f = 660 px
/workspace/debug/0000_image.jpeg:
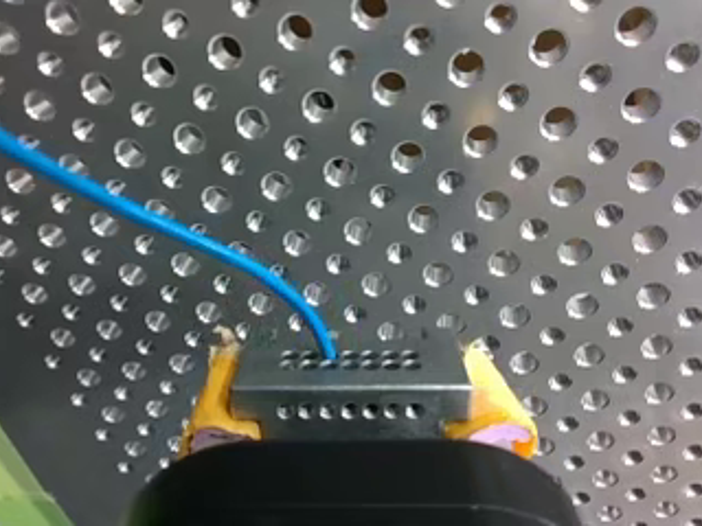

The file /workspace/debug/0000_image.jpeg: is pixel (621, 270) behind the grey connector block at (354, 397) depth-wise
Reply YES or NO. YES
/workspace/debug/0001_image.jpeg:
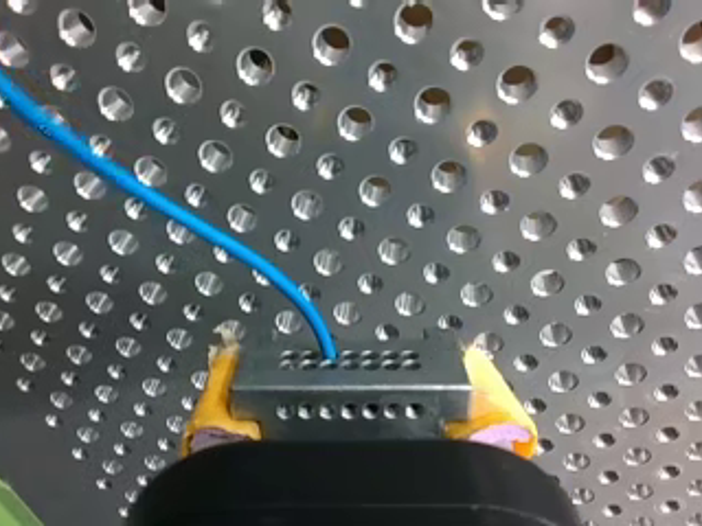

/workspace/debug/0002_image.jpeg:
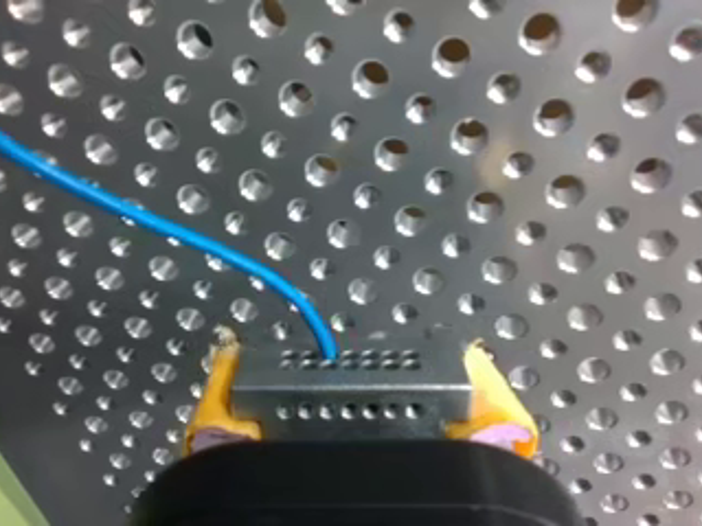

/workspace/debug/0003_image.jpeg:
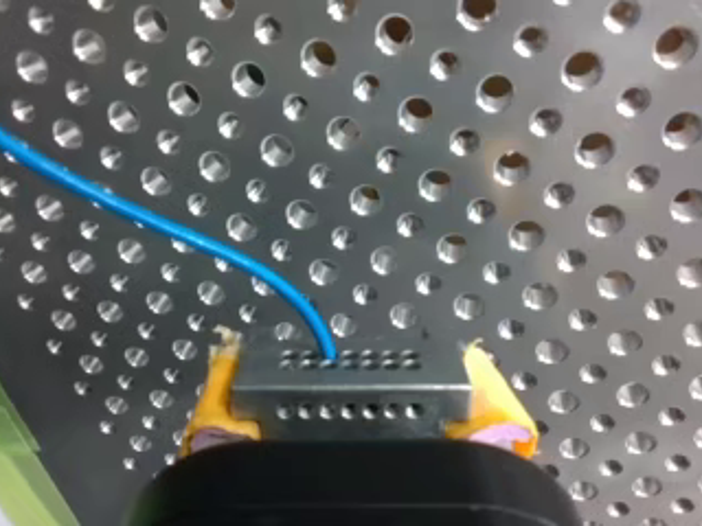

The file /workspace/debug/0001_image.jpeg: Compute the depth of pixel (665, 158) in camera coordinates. approx. 168 mm
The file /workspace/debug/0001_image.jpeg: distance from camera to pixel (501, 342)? approx. 210 mm
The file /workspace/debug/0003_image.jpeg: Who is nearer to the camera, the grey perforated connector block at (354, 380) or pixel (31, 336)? the grey perforated connector block at (354, 380)
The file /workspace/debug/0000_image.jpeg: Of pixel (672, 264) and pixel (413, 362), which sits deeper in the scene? pixel (672, 264)
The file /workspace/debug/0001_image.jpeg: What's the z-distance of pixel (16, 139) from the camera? approx. 184 mm
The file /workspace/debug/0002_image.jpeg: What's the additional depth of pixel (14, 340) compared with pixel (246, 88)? approx. 63 mm
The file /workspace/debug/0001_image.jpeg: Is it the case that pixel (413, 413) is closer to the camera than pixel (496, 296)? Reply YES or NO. YES
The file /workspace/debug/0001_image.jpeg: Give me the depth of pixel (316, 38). approx. 159 mm
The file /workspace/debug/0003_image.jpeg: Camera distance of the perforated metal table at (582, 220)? approx. 177 mm
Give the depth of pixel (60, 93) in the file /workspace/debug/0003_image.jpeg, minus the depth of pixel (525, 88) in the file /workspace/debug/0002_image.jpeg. 28 mm
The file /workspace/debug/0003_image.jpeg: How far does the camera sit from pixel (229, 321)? approx. 218 mm
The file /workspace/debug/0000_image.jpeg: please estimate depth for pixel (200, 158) approx. 195 mm
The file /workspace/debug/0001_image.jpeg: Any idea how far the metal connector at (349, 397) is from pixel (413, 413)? approx. 12 mm
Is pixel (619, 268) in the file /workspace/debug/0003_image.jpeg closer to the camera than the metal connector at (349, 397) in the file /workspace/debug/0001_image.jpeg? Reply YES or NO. NO
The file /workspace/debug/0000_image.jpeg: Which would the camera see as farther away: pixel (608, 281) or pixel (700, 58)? pixel (608, 281)
